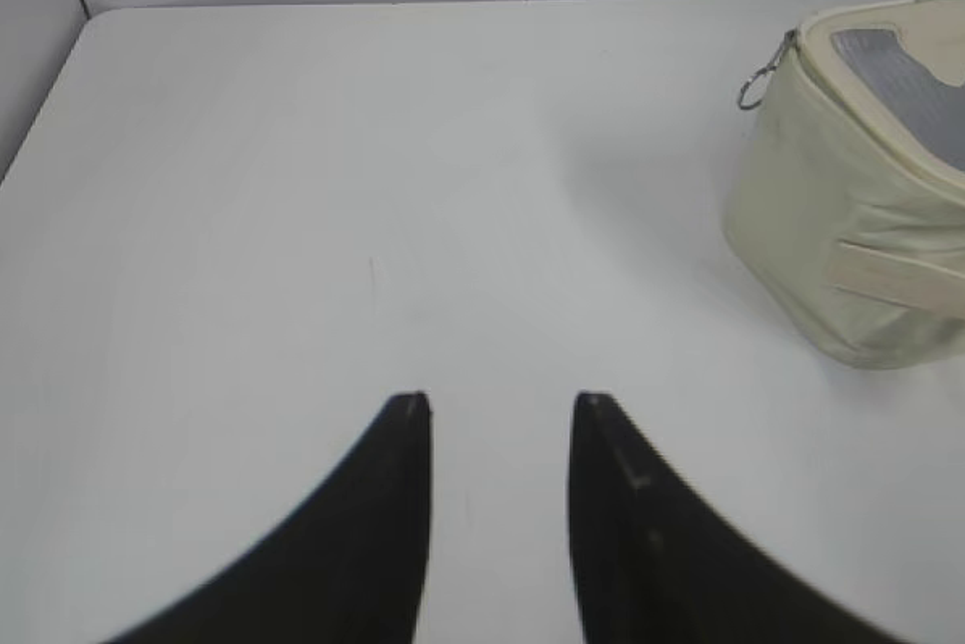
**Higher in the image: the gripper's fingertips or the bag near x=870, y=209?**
the bag near x=870, y=209

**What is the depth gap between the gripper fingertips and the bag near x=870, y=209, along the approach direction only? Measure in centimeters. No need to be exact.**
about 23 centimeters

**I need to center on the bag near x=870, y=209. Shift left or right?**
right

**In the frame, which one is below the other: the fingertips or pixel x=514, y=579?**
pixel x=514, y=579

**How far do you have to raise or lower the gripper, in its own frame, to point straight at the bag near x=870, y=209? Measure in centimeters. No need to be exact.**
down 4 centimeters

